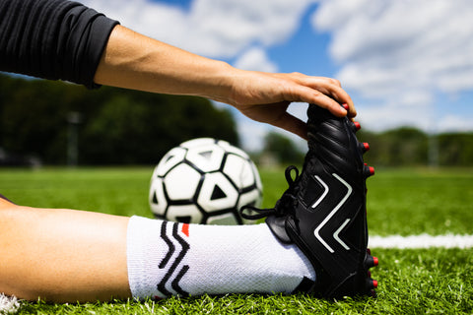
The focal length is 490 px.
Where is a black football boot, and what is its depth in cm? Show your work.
Position in the image: (329, 209)
Edge pixels: (321, 108), (333, 297)
Span in the image = √((333 − 321)² + (297 − 108)²) = 189 px
Actual span ≈ 25.7 cm
Depth = focal length × actual span ÷ span in the image = 490 × 25.7 ÷ 189 = 66.6 cm
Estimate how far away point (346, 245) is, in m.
0.66
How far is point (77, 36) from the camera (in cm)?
63.3
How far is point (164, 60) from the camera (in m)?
0.66
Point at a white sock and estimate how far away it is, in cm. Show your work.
Position in the image: (210, 260)
Edge pixels: (127, 254), (312, 268)
Span in the image = √((312 − 127)² + (268 − 254)²) = 186 px
Actual span ≈ 25.0 cm
Depth = focal length × actual span ÷ span in the image = 490 × 25.0 ÷ 186 = 65.9 cm
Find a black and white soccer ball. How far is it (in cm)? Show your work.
Position in the image: (204, 183)
Edge pixels: (150, 189), (259, 177)
Span in the image = √((259 − 150)² + (189 − 177)²) = 110 px
Actual span ≈ 23.2 cm
Depth = focal length × actual span ÷ span in the image = 490 × 23.2 ÷ 110 = 103.3 cm
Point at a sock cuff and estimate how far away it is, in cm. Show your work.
Position in the image: (142, 256)
Edge pixels: (142, 218), (142, 297)
Span in the image = 297 − 218 = 79 px
Actual span ≈ 10.6 cm
Depth = focal length × actual span ÷ span in the image = 490 × 10.6 ÷ 79 = 65.7 cm
